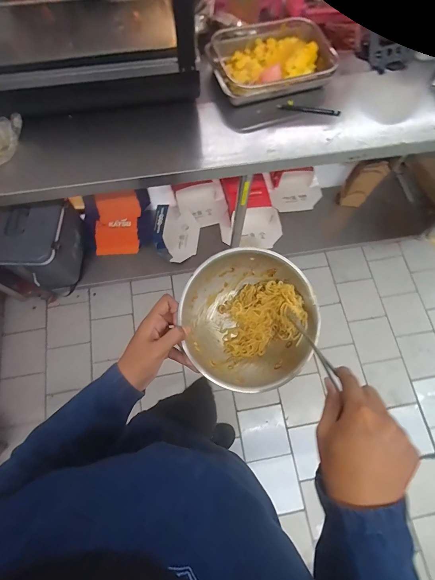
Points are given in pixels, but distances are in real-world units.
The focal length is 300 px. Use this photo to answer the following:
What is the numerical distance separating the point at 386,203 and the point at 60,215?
1.721 metres

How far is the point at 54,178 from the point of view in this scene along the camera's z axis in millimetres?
847

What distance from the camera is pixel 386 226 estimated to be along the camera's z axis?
1786 mm

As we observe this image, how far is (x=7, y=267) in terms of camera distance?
1.096 meters

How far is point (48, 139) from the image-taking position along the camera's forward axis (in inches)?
29.87

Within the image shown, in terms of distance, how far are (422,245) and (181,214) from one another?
48.98 inches

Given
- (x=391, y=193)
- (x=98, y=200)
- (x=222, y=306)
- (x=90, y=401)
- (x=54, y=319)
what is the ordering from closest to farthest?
(x=90, y=401) < (x=222, y=306) < (x=98, y=200) < (x=54, y=319) < (x=391, y=193)

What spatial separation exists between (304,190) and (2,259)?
4.472 ft

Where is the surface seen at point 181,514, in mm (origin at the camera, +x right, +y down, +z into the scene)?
(-30, 183, 242)

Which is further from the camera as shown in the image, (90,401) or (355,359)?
(355,359)

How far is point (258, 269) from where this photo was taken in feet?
1.529

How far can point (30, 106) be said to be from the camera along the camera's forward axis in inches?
26.17

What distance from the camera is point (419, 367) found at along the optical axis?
142.8cm

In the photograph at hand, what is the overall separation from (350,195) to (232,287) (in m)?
1.214

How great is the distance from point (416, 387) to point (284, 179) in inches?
46.46

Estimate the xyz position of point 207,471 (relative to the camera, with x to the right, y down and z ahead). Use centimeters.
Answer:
(-1.0, 18.1, 29.6)

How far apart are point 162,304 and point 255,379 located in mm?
172

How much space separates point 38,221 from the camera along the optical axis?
1124 millimetres

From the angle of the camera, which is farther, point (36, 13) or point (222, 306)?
point (36, 13)

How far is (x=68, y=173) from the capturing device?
2.838 feet

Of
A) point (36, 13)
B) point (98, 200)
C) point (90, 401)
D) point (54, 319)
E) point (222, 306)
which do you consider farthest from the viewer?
point (54, 319)

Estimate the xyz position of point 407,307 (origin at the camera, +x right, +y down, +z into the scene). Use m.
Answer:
(0.957, 0.087, 1.489)

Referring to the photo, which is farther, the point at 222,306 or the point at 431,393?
the point at 431,393
